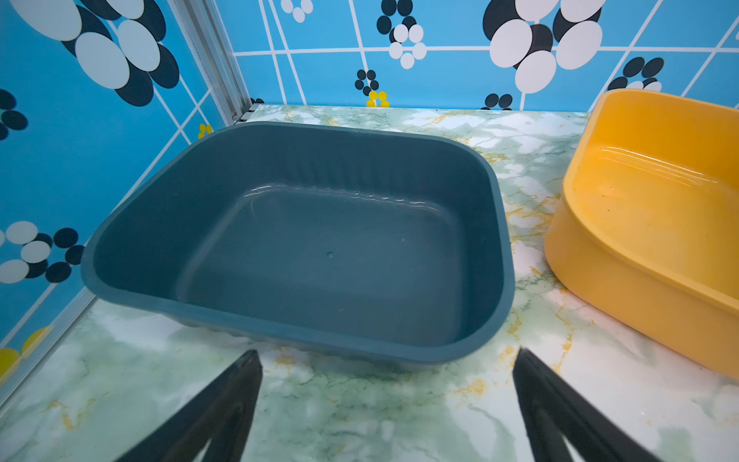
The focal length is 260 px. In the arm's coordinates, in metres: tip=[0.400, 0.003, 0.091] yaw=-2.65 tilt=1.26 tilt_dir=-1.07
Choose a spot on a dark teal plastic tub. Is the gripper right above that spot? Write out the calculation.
Dark teal plastic tub: pixel (319, 238)
Going straight down, the gripper lands at: (384, 413)
Error right in the picture ≈ -0.057 m
Error up in the picture ≈ 0.120 m
Picture right, in the arm's axes = (cos(yaw), sin(yaw)) = (cos(-2.65), sin(-2.65)) = (-0.882, -0.472)
Picture up, in the arm's axes = (-sin(yaw), cos(yaw)) = (0.472, -0.882)
Move = error right × picture right + error up × picture up = -0.057 × (-0.882, -0.472) + 0.120 × (0.472, -0.882) = (0.107, -0.079) m
Goal = tip + move = (0.400, 0.003) + (0.107, -0.079) = (0.507, -0.076) m
Distance to move = √(0.107² + (-0.079)²) = 0.133 m
Lined up (within 0.02 m)? 0.133 ≥ 0.02, so no
